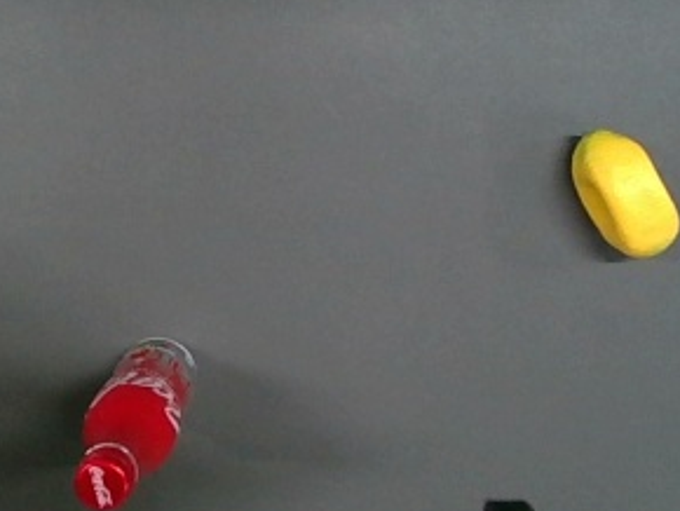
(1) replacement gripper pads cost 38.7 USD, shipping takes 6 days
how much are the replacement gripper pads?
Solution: The replacement gripper pads cost 38.7 USD.
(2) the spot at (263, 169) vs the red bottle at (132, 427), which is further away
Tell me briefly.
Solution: The spot at (263, 169), it's more distant.
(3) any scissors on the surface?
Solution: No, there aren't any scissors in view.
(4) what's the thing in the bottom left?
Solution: It's a bottle with a Coca-Cola style label.
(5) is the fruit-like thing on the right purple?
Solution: no, it's yellow
